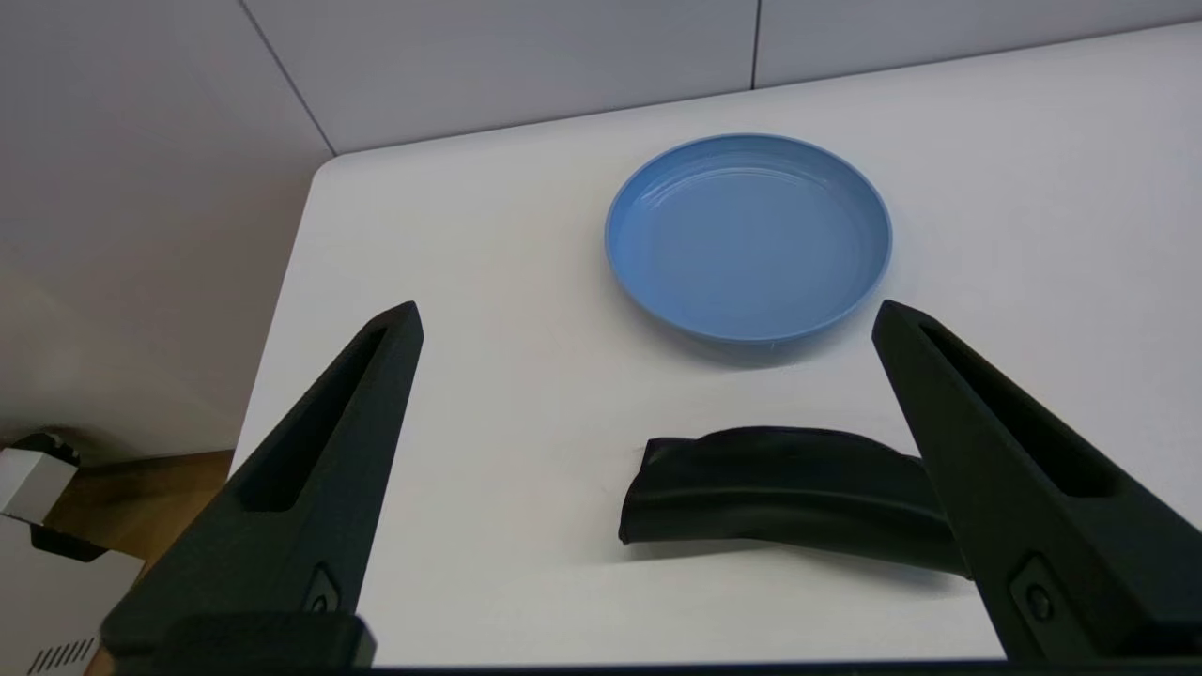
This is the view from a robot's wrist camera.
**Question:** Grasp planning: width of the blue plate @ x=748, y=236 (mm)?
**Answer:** 199 millimeters, roughly.

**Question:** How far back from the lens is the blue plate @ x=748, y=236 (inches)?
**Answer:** It's 17.9 inches away.

